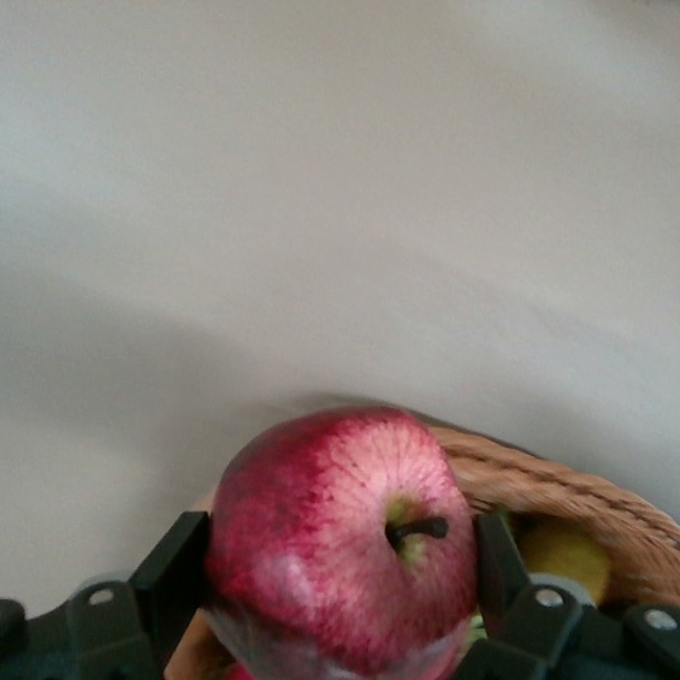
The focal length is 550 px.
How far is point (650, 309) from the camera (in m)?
0.360
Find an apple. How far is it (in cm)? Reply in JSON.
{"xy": [340, 558], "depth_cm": 12.0}
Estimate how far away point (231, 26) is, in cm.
29.9
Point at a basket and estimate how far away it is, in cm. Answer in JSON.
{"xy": [659, 567], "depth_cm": 31.7}
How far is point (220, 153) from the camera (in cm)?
30.4
